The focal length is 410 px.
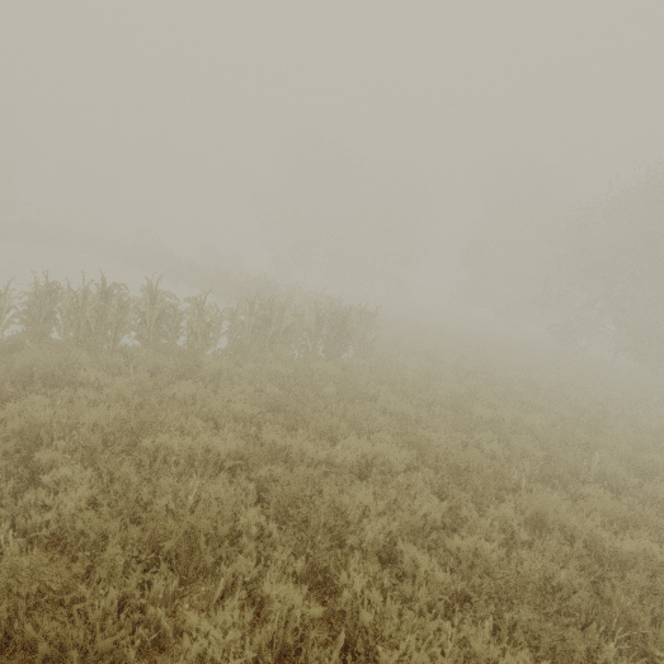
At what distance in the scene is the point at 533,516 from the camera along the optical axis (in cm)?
588

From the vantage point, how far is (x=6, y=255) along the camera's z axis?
26020mm

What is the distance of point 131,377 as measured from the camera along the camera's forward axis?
24.8ft

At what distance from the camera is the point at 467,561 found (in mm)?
4391

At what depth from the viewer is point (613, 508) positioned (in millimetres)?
5868

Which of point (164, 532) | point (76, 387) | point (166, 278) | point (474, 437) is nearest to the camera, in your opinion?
point (164, 532)

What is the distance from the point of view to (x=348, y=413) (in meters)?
8.21

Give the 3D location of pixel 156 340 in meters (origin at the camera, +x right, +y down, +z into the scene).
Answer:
(-4.32, 0.20, 9.95)

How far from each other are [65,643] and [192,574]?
1.21 metres

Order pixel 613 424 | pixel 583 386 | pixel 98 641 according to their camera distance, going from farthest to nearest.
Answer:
pixel 583 386 → pixel 613 424 → pixel 98 641

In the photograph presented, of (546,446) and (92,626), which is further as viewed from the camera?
(546,446)

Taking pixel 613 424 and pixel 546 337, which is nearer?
pixel 613 424

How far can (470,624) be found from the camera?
12.7 feet

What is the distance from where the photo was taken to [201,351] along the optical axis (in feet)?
33.0

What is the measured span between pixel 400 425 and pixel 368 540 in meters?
4.00

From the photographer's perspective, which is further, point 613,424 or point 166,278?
point 166,278

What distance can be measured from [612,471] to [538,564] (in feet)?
13.1

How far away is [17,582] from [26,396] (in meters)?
3.79
